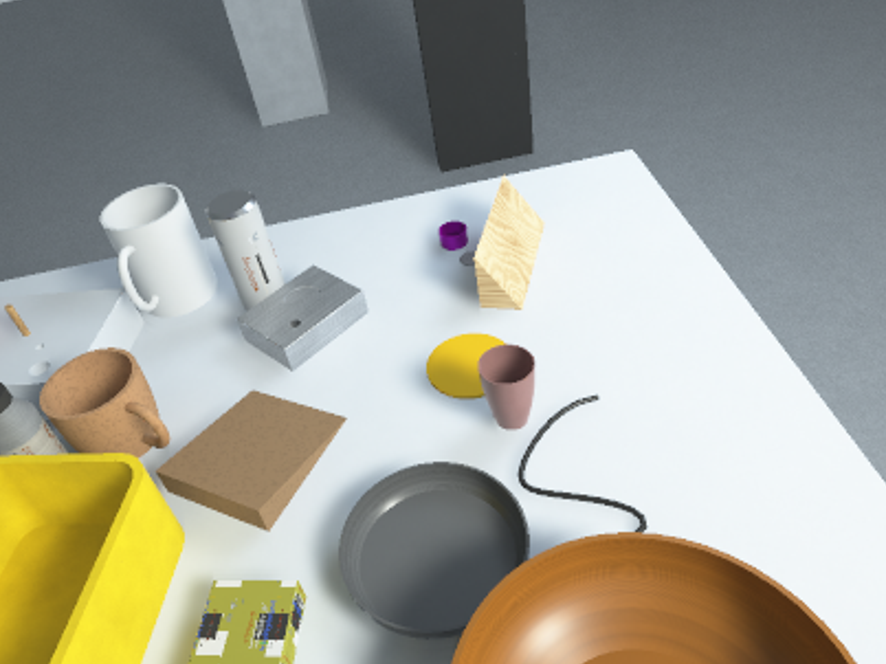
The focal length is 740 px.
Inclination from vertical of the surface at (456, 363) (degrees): 90°
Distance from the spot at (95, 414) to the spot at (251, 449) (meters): 0.136 m
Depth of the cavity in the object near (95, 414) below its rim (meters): 0.071 m
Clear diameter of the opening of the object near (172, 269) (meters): 0.084 m
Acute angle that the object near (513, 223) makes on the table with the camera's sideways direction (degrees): 76°
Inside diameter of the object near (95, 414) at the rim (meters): 0.080 m
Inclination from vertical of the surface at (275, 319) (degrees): 89°
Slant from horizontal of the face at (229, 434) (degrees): 13°
